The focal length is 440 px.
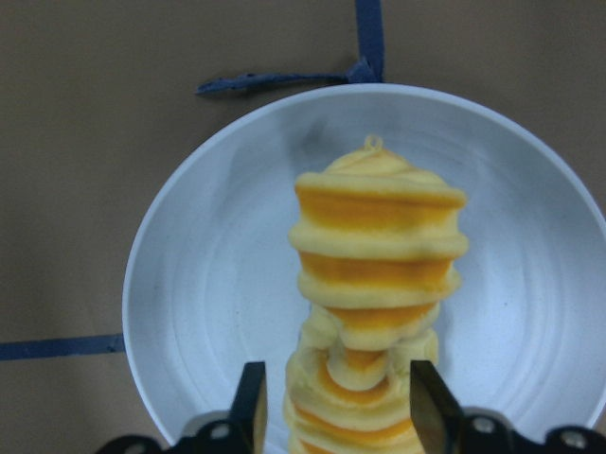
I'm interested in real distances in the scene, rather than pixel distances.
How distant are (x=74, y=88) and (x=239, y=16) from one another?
0.08 m

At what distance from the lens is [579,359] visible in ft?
0.61

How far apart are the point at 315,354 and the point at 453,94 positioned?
116mm

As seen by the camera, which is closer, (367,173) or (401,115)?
(367,173)

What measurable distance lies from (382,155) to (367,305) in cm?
5.3

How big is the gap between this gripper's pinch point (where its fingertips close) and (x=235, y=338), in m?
0.07

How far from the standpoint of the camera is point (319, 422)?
166mm

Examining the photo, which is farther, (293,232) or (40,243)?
(40,243)

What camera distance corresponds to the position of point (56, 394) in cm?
22.9

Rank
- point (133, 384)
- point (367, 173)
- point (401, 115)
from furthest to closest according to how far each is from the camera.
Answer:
point (133, 384) → point (401, 115) → point (367, 173)

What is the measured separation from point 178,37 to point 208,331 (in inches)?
5.13

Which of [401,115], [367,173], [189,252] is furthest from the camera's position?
[189,252]

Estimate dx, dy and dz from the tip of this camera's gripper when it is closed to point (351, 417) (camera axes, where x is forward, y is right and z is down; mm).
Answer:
(2, 5, 11)

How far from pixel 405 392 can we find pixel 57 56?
0.20 meters

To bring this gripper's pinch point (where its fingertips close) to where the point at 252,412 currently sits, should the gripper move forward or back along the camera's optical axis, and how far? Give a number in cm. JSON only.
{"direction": "back", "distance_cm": 4.4}

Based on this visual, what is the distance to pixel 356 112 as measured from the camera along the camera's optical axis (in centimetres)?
16.7

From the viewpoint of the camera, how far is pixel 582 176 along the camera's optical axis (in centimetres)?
18.0

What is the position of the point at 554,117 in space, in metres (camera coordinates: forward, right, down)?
(0.176, 0.099, -0.043)

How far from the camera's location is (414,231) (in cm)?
14.7

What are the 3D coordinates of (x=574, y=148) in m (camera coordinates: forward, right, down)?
(0.178, 0.108, -0.031)

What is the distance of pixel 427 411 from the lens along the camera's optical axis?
0.420ft

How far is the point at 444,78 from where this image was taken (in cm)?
17.6

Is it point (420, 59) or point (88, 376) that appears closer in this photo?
point (420, 59)

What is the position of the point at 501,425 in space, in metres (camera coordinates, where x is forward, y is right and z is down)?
(0.113, 0.050, 0.052)

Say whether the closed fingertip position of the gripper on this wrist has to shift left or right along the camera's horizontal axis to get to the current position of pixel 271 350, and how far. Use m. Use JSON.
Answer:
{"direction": "left", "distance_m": 0.029}

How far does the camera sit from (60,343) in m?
0.22

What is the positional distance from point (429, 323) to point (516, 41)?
0.11m
